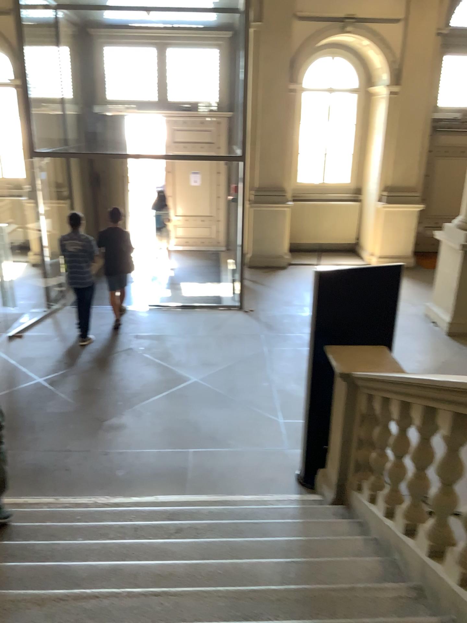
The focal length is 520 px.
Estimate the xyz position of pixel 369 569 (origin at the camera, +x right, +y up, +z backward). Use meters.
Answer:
(0.69, -1.33, -2.61)

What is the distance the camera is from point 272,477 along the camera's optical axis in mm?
4312

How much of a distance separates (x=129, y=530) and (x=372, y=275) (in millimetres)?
2415

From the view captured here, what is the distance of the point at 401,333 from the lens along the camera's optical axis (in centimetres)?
412

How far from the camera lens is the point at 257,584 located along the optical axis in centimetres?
238

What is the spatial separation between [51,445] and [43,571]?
7.78ft

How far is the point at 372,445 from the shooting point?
3375 mm

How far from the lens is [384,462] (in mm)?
3168

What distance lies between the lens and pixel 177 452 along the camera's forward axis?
4.66 meters

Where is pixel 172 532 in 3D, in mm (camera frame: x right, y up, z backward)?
(-358, -1365, -3111)

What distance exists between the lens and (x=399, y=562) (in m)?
2.65

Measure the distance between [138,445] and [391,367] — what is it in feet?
8.24

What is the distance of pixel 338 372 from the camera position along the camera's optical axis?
356cm

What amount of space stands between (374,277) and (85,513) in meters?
2.61

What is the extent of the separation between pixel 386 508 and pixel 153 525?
1432mm

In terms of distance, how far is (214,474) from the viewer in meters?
4.33

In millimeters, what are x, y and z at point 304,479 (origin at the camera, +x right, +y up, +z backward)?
(587, -1434, -4270)
